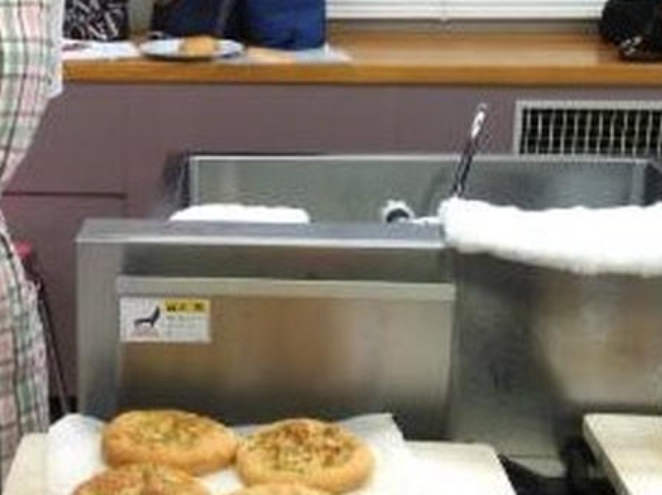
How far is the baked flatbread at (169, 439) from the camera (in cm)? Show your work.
Opposite edges: (101, 433), (237, 448)
Physical span: about 11.4 cm
Span in pixels = sqrt((237 - 101)^2 + (448 - 433)^2) = 137 px
Focal length: about 1080 px
Distance from the camera = focal length * physical span / span in pixels = 1080 * 11.4 / 137 = 89.9 cm
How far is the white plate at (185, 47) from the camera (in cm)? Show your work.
Opposite edges: (139, 48), (244, 48)
Physical span: about 23.1 cm
Span in pixels = 244 - 139 = 105 px
Distance from the camera = focal length * physical span / span in pixels = 1080 * 23.1 / 105 = 237.6 cm
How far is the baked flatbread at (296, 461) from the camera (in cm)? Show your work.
Opposite edges: (237, 448), (374, 464)
Physical span: about 11.6 cm
Span in pixels = sqrt((374 - 237)^2 + (464 - 448)^2) = 138 px
Distance from the camera = focal length * physical span / span in pixels = 1080 * 11.6 / 138 = 90.8 cm
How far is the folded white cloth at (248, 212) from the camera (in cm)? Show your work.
Opposite edges: (173, 213), (309, 216)
Physical span: about 15.6 cm
Span in pixels = sqrt((309 - 173)^2 + (216 - 213)^2) = 136 px
Distance from the camera = focal length * physical span / span in pixels = 1080 * 15.6 / 136 = 123.9 cm
